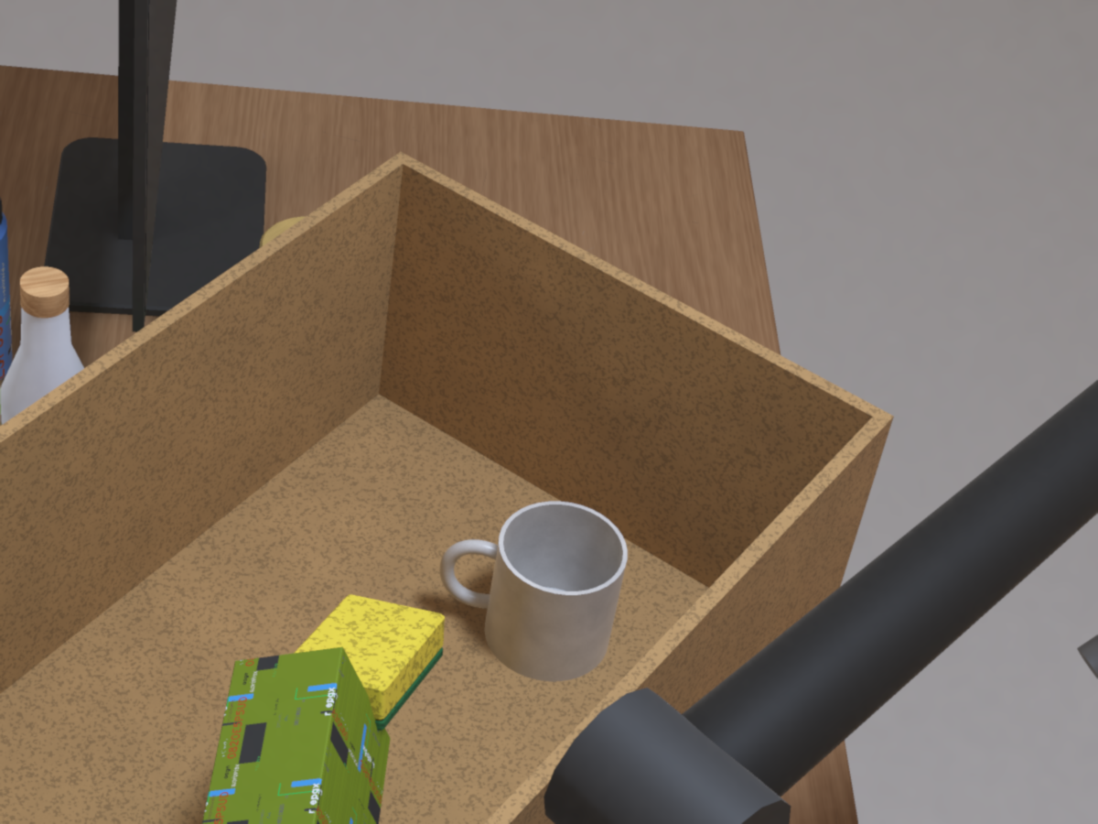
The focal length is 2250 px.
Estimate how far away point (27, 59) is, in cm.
360.4
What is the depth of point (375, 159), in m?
1.94
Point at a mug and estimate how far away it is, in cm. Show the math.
Position in the image: (539, 614)
Endpoints: (510, 517), (590, 670)
Size in the image = sqrt((590 - 510)^2 + (670 - 517)^2) = 173 px
Real size: about 11.8 cm
Distance from the camera = focal length * real size / size in the image = 2250 * 11.8 / 173 = 153.5 cm
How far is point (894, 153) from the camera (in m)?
3.73
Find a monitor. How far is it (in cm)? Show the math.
Position in the image: (190, 192)
Endpoints: (62, 151), (266, 183)
Size in the image = sqrt((266 - 62)^2 + (183 - 151)^2) = 206 px
Real size: about 17.1 cm
Distance from the camera = focal length * real size / size in the image = 2250 * 17.1 / 206 = 186.8 cm
